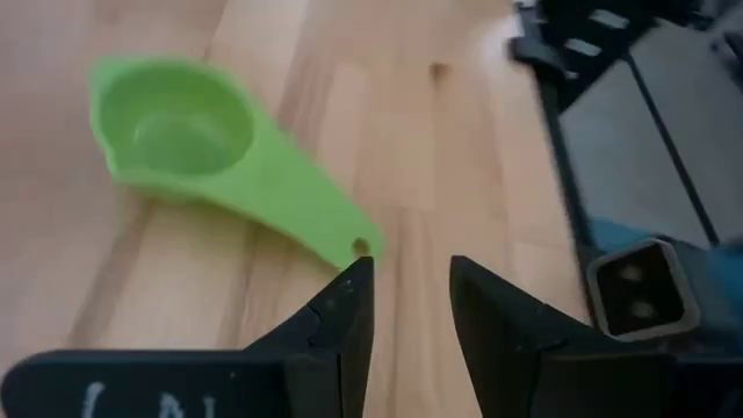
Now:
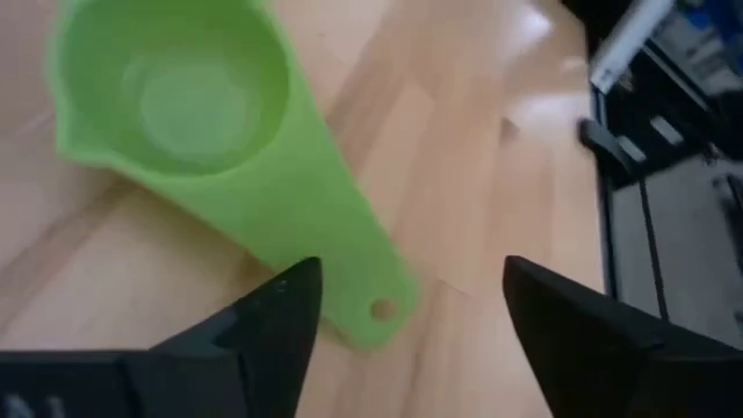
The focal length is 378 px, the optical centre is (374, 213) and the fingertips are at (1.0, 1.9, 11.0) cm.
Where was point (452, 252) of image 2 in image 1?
[408, 183]
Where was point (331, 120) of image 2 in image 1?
[282, 118]
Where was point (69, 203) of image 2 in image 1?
[120, 224]
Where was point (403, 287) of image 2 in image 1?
[371, 228]
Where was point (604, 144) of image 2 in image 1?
[537, 55]
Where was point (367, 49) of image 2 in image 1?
[297, 50]
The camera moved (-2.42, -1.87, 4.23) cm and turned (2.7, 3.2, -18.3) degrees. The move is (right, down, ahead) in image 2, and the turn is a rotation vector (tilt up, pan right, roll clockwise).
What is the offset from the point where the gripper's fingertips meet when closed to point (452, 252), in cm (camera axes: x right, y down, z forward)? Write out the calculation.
In image 1: (408, 183)
Lens distortion: small
Without the rotation = (408, 183) rotated by (-2.7, -3.2, 18.3) degrees = (392, 209)
Shift in x = 392 - 452 = -60 px
Pixels from centre = 392 - 374 = 18 px
Depth = (focal length * move right - pixels from centre * move ahead) / shift = (378 * (-2.42) - 18 * 4.23) / (-60) = (-914.76 - 76.14) / (-60) = -990.9 / (-60) = 16.5 cm
Right of the camera = (x - centre x) * depth / focal length = (452 - 374) * 16.5 / 378 = 3.4 cm
Down from the camera = (y - centre y) * depth / focal length = (252 - 213) * 16.5 / 378 = 1.7 cm
Offset = (right, down, depth) - fingertips = (3.4, 1.7, 16.5) - (1.0, 1.9, 11.0) = (2.4, -0.2, 5.5) cm
If I closed now, would that point be between the fingertips? no
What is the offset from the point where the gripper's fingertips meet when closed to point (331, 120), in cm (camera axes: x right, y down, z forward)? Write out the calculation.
In image 1: (282, 118)
Lens distortion: small
Without the rotation = (282, 118) rotated by (-2.7, -3.2, 18.3) degrees = (293, 108)
Shift in x = 293 - 331 = -38 px
Pixels from centre = 293 - 374 = -81 px
Depth = (focal length * move right - pixels from centre * move ahead) / shift = (378 * (-2.42) - (-81) * 4.23) / (-38) = (-914.76 - (-342.63)) / (-38) = -572.13 / (-38) = 15.1 cm
Right of the camera = (x - centre x) * depth / focal length = (331 - 374) * 15.1 / 378 = -1.7 cm
Down from the camera = (y - centre y) * depth / focal length = (120 - 213) * 15.1 / 378 = -3.7 cm
Offset = (right, down, depth) - fingertips = (-1.7, -3.7, 15.1) - (1.0, 1.9, 11.0) = (-2.7, -5.6, 4.1) cm
If I closed now, would that point be between the fingertips? no
